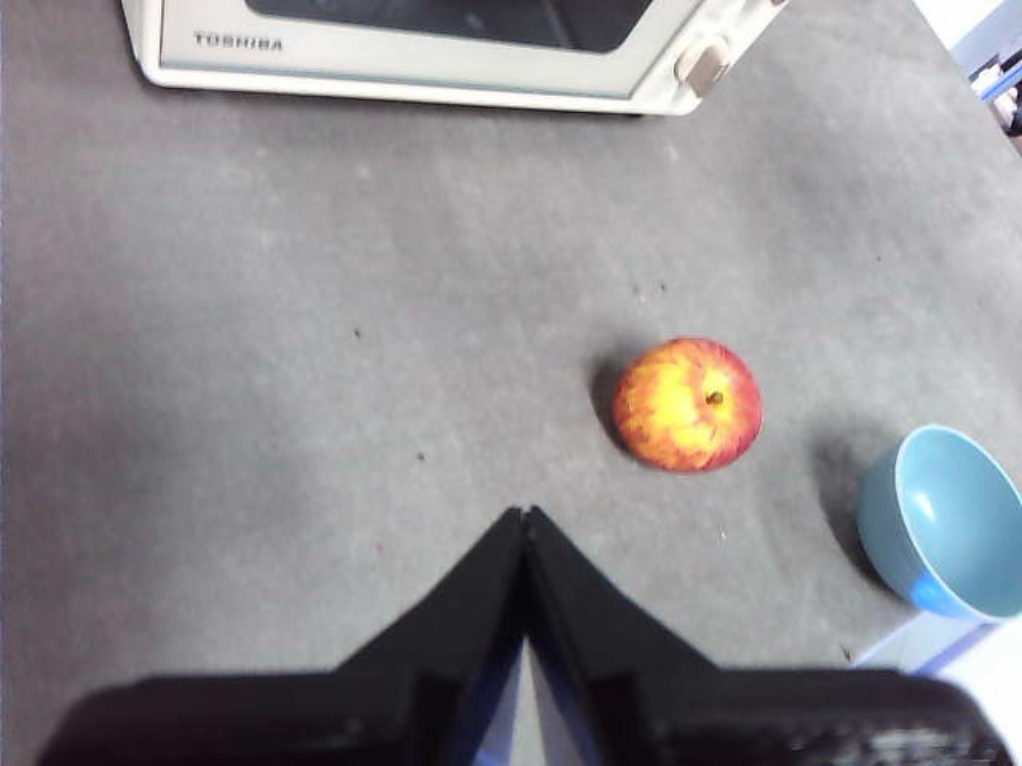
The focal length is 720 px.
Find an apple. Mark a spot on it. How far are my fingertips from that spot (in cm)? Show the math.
Where the fingertips would meet: pixel (528, 558), depth ≈ 12.3 cm
Apple: pixel (687, 398), depth ≈ 38.2 cm
Forward = object depth − fingertip depth = 38.2 − 12.3 = 25.9 cm
Right of the fingertips ≈ 8.6 cm
Down from the fingertips ≈ -2.2 cm
Distance = √(forward² + right² + down²) = √(25.9² + 8.6² + (-2.2)²) = 27.4 cm
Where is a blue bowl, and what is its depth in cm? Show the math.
Pixel: (938, 503)
Edge pixels: (939, 426), (939, 613)
Span in the image = 613 − 426 = 187 px
Actual span ≈ 11.8 cm
Distance = focal length × actual span / span in the image = 720 × 11.8 / 187 = 45.4 cm
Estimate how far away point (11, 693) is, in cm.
25.2
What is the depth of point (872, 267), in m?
0.602
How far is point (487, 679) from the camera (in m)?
0.088
